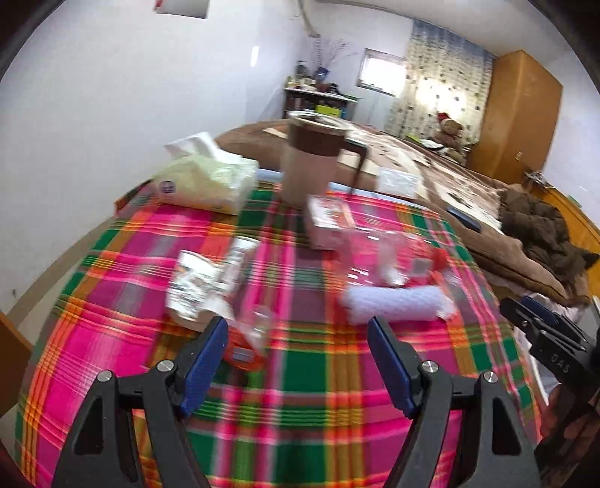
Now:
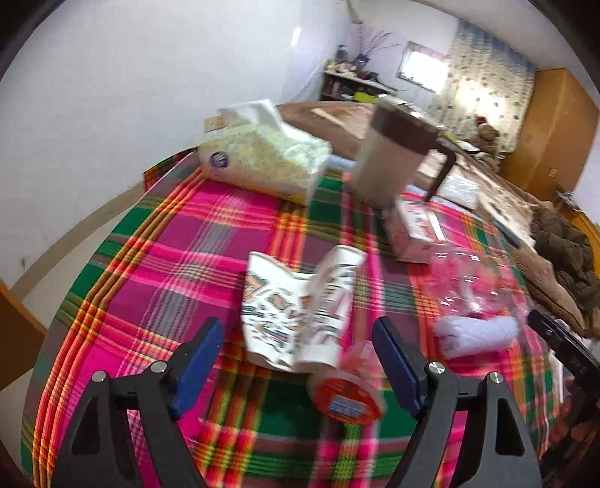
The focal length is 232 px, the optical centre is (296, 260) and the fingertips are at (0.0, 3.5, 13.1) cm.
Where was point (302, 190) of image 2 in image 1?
[229, 203]
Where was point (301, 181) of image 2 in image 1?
[227, 196]
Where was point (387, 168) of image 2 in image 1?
[304, 174]
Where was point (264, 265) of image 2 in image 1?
[192, 259]
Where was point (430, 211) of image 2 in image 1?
[345, 204]
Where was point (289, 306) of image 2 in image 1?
[206, 285]
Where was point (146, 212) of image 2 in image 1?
[115, 232]
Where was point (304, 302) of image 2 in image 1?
[217, 282]
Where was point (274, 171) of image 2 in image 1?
[206, 191]
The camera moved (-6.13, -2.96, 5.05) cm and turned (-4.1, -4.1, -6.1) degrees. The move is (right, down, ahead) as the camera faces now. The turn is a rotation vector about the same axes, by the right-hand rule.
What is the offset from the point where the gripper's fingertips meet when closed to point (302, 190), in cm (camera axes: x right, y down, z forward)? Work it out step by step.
Same point in image 1: (229, 203)
Lens distortion: too large to triangulate
Depth by eye: about 22.6 cm
Right of the camera: about 0.5 cm
Down from the camera: about -7.0 cm
Offset = (right, down, depth) - fingertips = (0.5, -7.0, 22.6) - (0.0, 3.5, 13.1) = (0.5, -10.5, 9.5) cm
Between the fingers? no
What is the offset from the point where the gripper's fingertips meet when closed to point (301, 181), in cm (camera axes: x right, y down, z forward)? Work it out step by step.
Same point in image 1: (227, 196)
Lens distortion: too large to triangulate
Depth by eye: about 22.0 cm
Right of the camera: about 0.4 cm
Down from the camera: about -7.8 cm
Offset = (right, down, depth) - fingertips = (0.4, -7.8, 22.0) - (0.0, 3.5, 13.1) = (0.4, -11.3, 8.9) cm
Between the fingers? no
